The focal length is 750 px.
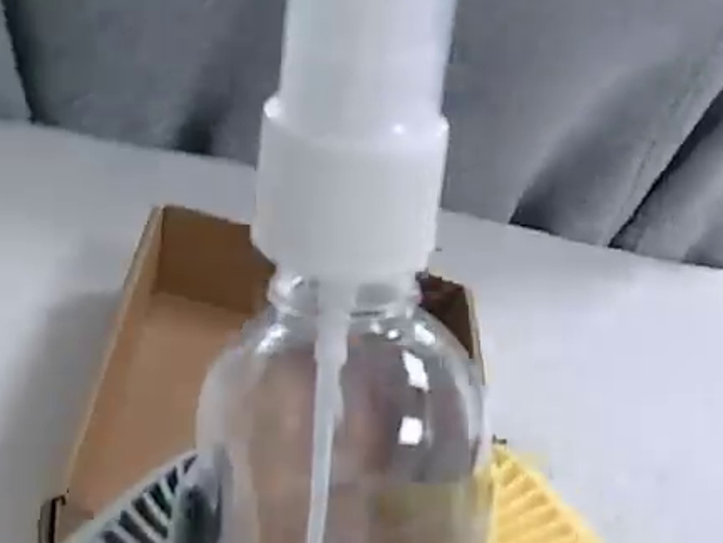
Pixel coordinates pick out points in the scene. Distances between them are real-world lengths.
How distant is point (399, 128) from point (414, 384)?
33 millimetres

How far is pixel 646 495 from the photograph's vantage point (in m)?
0.369

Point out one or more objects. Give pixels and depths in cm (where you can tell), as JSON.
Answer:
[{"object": "clear bottle", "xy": [340, 456]}, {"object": "box", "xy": [148, 339], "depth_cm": 34.1}]

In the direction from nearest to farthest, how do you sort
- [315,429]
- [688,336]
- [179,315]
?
[315,429]
[179,315]
[688,336]

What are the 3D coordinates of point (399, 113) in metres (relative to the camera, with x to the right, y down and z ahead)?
(0.004, -0.016, 0.077)

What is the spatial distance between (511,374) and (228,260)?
0.161 metres

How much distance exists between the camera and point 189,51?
0.402 meters

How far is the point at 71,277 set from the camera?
36.2 centimetres

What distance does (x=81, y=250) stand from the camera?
1.237ft

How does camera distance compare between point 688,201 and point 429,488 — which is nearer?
point 429,488

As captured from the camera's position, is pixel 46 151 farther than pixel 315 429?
Yes

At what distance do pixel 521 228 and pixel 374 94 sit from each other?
1.458 feet

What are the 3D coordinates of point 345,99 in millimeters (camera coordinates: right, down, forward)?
(-2, -17, 76)

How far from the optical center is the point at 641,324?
0.468 meters

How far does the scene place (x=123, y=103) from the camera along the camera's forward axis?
0.428 m

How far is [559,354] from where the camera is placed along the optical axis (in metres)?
0.426

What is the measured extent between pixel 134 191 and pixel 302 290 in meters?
0.357

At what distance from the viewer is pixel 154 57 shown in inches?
15.96
